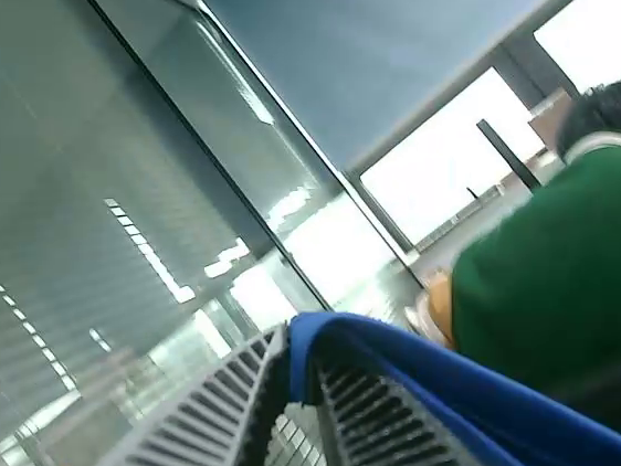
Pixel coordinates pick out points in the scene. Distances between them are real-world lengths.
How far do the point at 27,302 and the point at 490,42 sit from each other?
2654 millimetres

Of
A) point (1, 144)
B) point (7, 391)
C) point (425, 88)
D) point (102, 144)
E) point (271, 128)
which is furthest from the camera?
point (425, 88)

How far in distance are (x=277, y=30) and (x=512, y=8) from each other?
1.28 metres

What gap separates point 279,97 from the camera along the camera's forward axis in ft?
9.46

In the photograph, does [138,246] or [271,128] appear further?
[271,128]

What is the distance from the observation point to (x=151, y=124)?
151.7 centimetres

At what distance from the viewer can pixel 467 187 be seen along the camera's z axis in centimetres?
294.2

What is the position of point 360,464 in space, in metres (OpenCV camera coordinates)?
(0.009, 0.041, 0.087)

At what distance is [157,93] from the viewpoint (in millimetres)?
1681

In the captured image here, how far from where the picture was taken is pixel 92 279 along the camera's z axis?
94.6cm

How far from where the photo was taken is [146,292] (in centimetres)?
104.2

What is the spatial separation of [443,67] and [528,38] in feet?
1.76

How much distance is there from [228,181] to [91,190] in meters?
0.59

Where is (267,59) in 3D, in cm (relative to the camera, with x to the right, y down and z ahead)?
(-24.2, -99.0, 287.4)

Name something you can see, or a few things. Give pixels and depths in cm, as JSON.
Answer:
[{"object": "ceiling", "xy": [375, 54], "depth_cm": 280.1}]

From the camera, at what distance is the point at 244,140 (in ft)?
6.55

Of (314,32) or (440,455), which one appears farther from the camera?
(314,32)

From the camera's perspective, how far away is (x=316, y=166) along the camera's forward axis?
250.4 centimetres
